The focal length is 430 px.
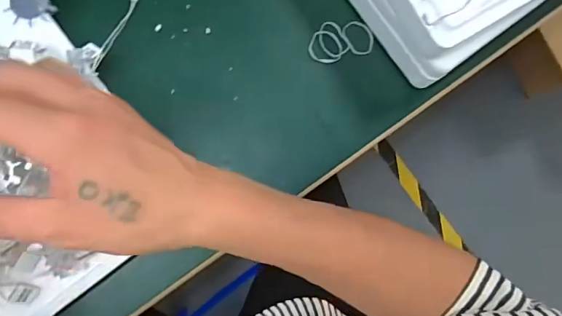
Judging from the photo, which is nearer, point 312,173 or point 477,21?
point 477,21

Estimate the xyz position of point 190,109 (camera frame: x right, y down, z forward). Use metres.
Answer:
(-0.078, -0.042, 0.375)

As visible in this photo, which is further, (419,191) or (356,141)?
(419,191)

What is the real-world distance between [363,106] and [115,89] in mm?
220

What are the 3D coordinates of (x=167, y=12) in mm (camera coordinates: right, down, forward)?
(-100, -127, 380)

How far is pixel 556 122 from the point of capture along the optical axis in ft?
3.31

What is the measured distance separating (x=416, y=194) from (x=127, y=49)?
0.92m

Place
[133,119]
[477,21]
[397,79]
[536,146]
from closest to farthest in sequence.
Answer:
[133,119] < [477,21] < [397,79] < [536,146]

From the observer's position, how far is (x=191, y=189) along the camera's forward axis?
0.23 m

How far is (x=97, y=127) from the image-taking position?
0.21 m

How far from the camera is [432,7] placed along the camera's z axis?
309mm

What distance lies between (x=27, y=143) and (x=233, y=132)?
0.651ft

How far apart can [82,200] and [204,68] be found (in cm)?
20.2

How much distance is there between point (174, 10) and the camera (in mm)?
381

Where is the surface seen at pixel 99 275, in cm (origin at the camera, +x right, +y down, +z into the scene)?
(-14.2, 9.2, 33.8)

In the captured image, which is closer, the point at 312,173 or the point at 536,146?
the point at 312,173

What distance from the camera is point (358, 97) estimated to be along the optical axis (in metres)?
0.41

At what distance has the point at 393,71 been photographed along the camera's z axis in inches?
15.71

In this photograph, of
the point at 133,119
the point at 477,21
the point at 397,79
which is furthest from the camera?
the point at 397,79

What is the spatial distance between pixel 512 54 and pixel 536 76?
74mm

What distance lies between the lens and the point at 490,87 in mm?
1073

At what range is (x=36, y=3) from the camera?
1.125ft

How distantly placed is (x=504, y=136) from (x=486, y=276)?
2.937 ft
